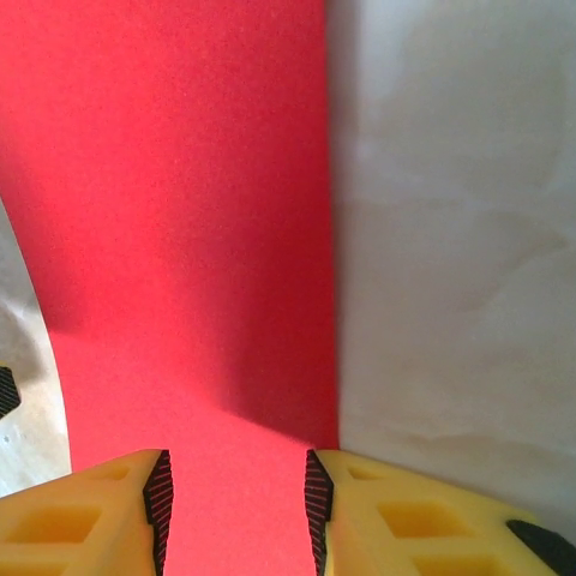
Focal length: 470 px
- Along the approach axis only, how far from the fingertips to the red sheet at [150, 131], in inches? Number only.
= 1.1
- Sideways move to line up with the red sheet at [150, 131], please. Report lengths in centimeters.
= 1.8 to the left
